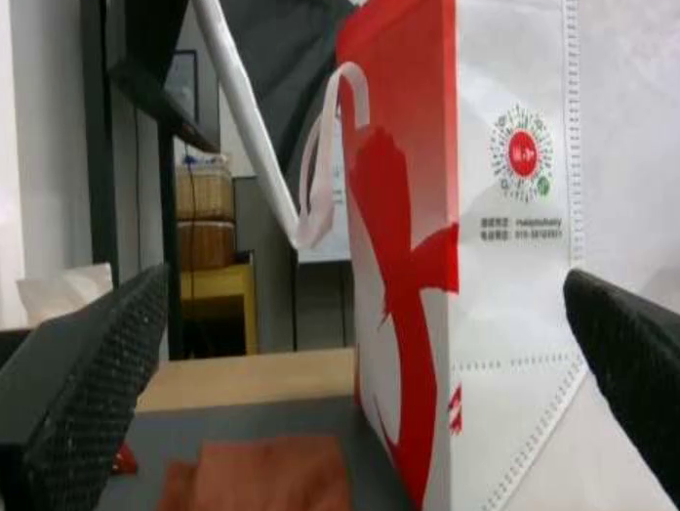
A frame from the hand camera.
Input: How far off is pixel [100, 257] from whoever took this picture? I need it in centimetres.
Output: about 96.7 cm
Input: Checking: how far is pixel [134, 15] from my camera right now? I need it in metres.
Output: about 0.879 m
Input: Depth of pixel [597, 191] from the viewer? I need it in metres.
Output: about 0.312 m
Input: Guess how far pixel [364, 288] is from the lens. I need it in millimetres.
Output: about 416 mm
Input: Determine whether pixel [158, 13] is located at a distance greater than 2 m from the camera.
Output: no
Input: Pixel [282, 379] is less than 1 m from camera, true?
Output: yes
